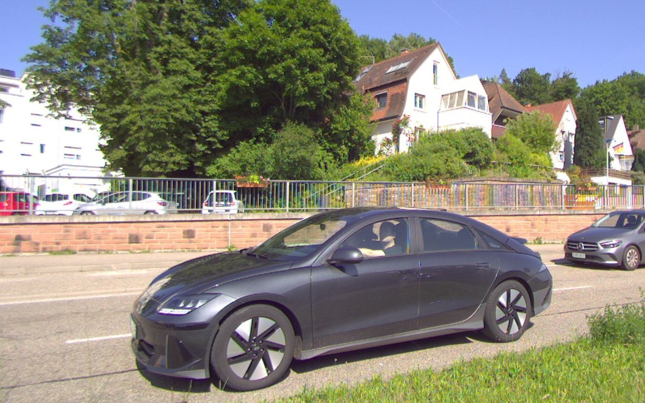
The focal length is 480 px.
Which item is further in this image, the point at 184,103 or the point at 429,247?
the point at 184,103

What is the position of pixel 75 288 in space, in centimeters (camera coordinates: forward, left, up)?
(864, 410, -141)

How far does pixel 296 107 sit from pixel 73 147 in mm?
31912

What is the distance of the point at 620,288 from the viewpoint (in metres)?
8.45

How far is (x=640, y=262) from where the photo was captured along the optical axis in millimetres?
12274

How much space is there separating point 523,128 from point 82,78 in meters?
28.0

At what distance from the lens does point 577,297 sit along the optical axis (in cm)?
768

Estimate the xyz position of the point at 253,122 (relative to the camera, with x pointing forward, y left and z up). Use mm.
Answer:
(29594, 4040, 4505)

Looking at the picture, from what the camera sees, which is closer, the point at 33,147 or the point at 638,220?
the point at 638,220

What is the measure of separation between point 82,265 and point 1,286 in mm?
2432

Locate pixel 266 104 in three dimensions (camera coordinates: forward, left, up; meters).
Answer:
(29.71, 3.28, 5.57)

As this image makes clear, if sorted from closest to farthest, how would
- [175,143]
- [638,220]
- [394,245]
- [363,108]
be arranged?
[394,245], [638,220], [175,143], [363,108]

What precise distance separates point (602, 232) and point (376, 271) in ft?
33.1

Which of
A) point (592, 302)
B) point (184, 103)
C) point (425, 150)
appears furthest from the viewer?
point (184, 103)

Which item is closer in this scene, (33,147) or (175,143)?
(175,143)

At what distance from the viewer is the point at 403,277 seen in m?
4.52

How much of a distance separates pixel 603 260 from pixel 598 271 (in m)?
2.52

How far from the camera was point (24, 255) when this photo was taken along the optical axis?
12.4 meters

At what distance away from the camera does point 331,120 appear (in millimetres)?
29468

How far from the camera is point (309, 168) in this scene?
26.9 metres

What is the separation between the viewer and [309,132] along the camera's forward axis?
28.9 metres

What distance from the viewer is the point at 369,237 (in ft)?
19.2

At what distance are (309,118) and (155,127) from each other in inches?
391
